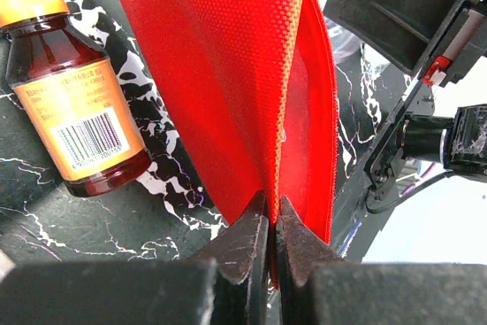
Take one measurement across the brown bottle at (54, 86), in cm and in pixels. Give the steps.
Real span ≈ 4.2 cm
Endpoints: (23, 105), (107, 57)
Span in pixels = √((107 − 23)² + (105 − 57)²) = 97 px
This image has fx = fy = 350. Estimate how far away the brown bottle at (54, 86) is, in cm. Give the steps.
Depth = focal length × real span ÷ span in pixels = 350 × 4.2 ÷ 97 = 15.2 cm
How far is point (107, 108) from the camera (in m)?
0.163
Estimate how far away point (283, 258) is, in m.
0.083
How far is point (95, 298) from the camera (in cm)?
3.1
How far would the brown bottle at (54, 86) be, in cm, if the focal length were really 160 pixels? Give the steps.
Depth = focal length × real span ÷ span in pixels = 160 × 4.2 ÷ 97 = 6.9 cm
